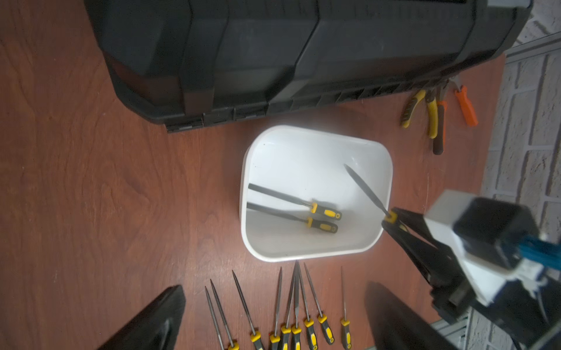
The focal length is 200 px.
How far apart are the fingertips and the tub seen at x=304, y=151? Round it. around 0.25 meters
